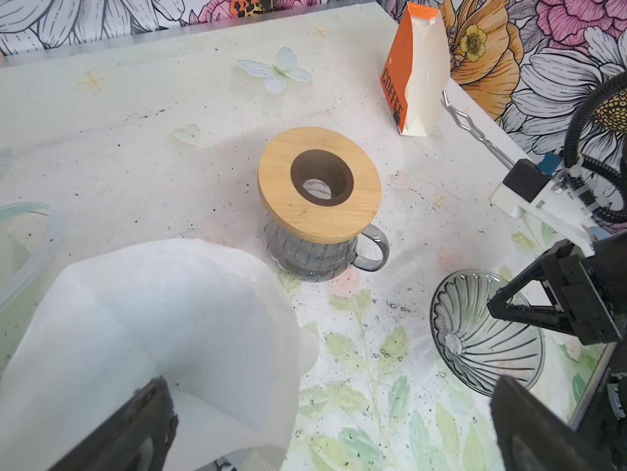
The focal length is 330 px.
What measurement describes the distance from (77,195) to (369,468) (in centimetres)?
38.8

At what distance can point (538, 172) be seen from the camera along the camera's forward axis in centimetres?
27.5

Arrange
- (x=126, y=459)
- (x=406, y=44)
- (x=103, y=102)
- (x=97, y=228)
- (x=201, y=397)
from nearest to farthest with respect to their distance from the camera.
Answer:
(x=126, y=459), (x=201, y=397), (x=97, y=228), (x=103, y=102), (x=406, y=44)

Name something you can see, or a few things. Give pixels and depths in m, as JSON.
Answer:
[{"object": "filter", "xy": [162, 325], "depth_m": 0.185}]

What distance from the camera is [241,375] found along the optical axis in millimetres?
174

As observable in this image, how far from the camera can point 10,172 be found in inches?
14.02

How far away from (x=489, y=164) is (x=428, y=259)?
0.773 ft

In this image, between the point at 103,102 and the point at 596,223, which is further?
the point at 103,102

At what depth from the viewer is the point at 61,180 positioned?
1.196ft

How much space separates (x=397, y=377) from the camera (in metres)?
0.355

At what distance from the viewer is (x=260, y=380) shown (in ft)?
0.527

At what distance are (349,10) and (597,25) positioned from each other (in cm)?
43.5

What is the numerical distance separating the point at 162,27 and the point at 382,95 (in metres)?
0.373

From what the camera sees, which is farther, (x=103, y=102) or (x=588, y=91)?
(x=588, y=91)

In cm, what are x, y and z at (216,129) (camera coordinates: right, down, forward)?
(-12.9, -13.3, 44.0)

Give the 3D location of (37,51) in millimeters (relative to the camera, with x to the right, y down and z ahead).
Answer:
(-368, -231, 446)

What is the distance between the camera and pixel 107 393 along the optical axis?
0.546 feet

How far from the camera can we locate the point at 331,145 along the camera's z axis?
32.9 centimetres
